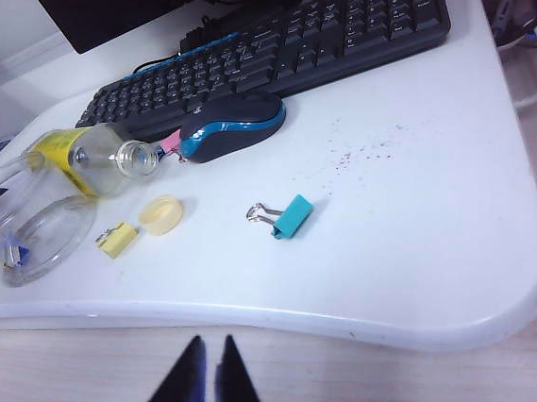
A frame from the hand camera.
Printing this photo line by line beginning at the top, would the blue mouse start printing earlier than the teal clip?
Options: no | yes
yes
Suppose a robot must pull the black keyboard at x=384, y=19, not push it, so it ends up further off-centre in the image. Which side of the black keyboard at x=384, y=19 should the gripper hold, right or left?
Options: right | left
right
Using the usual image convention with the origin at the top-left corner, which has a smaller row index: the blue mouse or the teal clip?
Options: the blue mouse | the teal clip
the blue mouse
